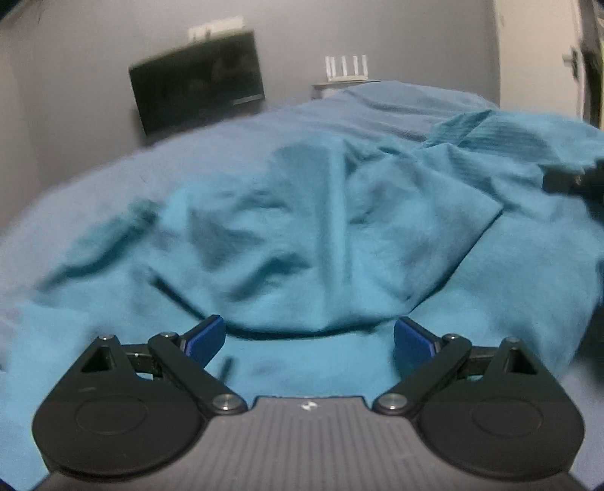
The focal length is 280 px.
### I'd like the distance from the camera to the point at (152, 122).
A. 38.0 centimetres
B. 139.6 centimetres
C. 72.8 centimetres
B

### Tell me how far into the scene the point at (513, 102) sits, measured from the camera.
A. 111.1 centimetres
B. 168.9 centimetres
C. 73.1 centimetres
B

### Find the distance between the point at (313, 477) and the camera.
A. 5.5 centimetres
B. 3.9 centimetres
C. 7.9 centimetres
B

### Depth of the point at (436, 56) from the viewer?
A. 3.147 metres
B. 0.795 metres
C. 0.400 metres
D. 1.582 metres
D

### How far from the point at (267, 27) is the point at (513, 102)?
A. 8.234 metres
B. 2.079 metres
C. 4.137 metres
B

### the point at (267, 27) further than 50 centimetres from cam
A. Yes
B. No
A

